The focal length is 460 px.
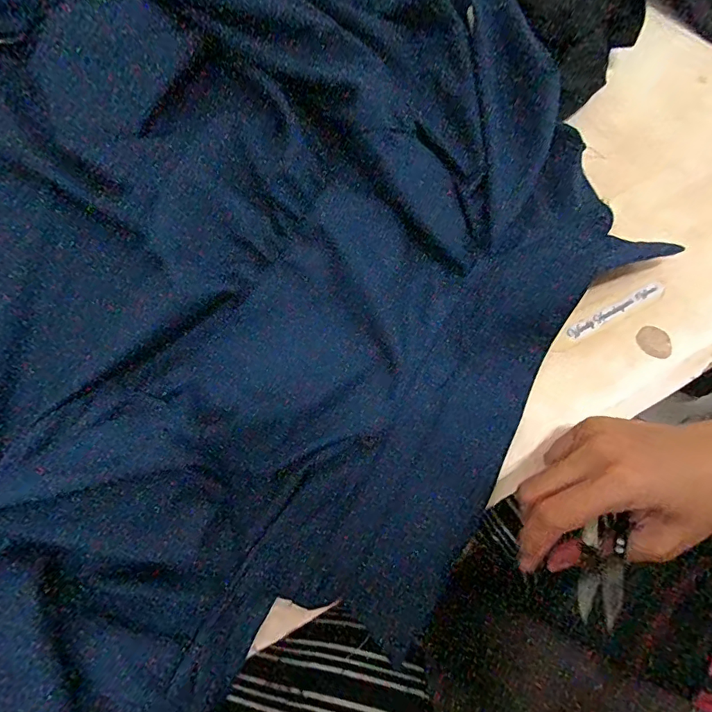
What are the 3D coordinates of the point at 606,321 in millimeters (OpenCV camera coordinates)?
(194, -27, 356)

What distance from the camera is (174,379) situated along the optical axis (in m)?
0.338

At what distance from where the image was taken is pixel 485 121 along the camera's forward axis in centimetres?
36.7

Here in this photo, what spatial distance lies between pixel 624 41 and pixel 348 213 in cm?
31.9

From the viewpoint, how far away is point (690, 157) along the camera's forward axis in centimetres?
41.6

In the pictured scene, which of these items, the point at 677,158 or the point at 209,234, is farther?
the point at 677,158

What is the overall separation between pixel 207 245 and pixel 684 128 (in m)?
0.446

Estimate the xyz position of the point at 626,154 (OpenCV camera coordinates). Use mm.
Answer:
(246, -183, 416)

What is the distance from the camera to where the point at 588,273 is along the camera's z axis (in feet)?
1.222

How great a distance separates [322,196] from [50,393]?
0.806ft

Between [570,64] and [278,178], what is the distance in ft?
1.020

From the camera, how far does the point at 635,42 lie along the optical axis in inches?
16.83

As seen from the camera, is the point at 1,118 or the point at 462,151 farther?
the point at 1,118

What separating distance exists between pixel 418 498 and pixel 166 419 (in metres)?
0.194

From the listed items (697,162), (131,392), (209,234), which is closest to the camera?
(131,392)

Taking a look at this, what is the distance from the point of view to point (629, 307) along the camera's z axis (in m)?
0.359

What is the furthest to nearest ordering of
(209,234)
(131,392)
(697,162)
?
(697,162) → (209,234) → (131,392)

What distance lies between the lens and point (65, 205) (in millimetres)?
390

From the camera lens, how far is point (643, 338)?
13.80 inches

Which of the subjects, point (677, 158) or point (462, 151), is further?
point (677, 158)

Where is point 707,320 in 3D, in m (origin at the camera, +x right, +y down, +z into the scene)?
(0.273, -0.027, 0.355)

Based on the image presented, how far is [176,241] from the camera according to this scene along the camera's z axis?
36.4 cm

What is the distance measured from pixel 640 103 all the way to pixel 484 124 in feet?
0.585
